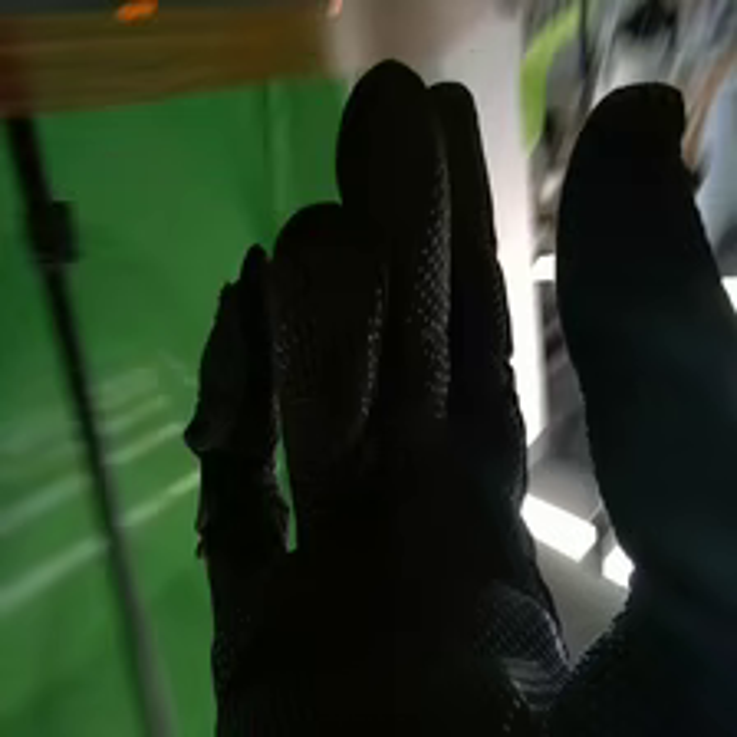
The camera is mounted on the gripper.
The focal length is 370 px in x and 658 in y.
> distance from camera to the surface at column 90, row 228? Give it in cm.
100.6
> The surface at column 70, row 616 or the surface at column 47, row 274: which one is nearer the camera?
surface at column 47, row 274
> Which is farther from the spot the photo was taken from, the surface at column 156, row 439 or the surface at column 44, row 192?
surface at column 156, row 439
